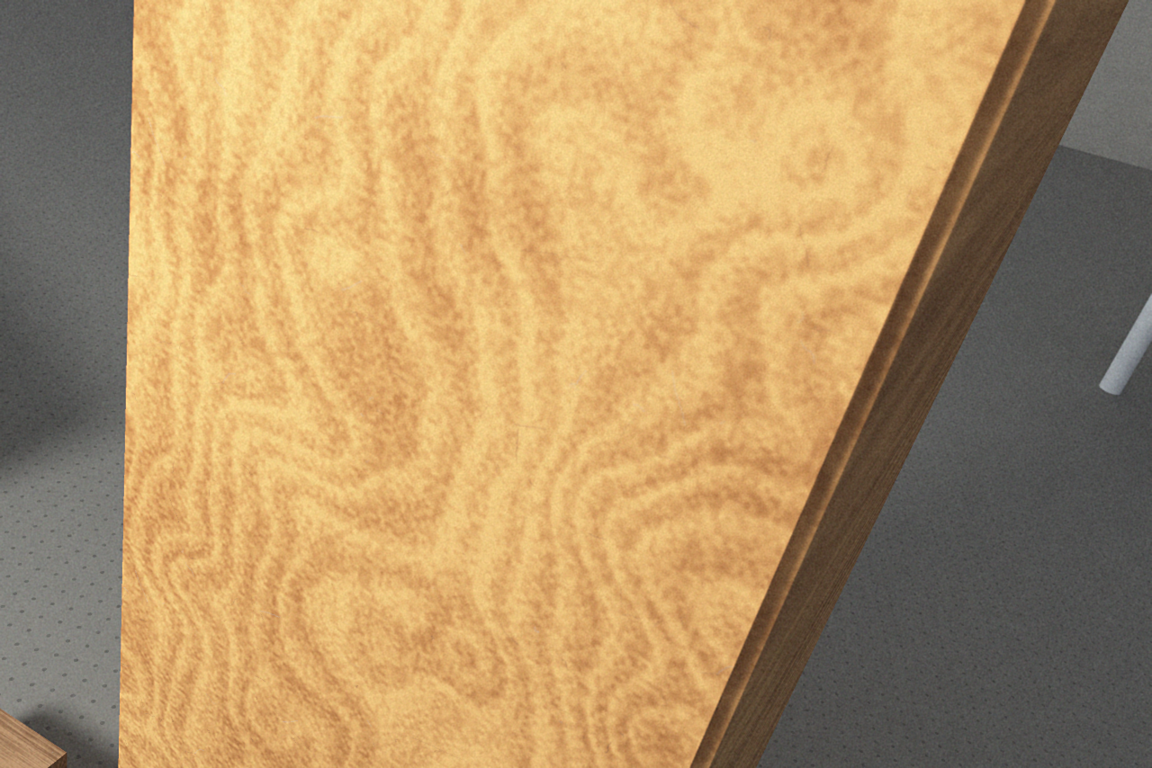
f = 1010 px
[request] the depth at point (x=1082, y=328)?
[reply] 1552 millimeters, roughly.
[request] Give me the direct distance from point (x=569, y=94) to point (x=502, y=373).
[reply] Somewhere around 60 millimeters.
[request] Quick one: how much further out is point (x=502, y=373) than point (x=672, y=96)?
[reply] 39 millimeters farther.
